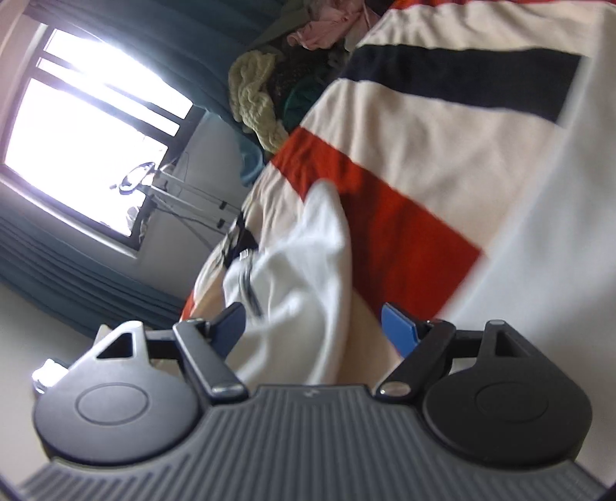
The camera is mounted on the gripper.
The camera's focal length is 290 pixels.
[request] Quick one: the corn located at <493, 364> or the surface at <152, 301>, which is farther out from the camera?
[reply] no corn in this image
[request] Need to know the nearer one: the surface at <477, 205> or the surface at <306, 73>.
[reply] the surface at <477, 205>
